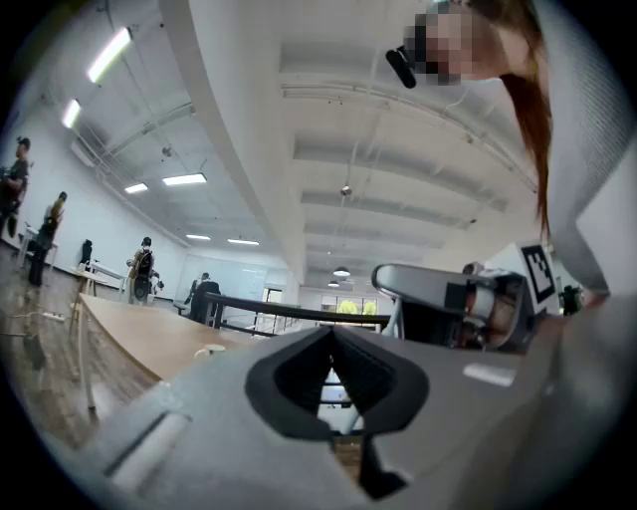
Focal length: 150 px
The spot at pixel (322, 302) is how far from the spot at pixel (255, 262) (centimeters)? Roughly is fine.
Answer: Around 299 cm
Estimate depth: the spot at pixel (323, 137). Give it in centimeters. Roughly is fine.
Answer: Around 208 cm
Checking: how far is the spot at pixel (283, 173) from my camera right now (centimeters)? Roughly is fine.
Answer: Around 220 cm
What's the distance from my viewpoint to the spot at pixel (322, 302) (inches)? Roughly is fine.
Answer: Around 226 in
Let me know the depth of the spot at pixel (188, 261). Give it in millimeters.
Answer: Around 4640 mm
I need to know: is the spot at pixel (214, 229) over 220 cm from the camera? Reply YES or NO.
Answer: YES
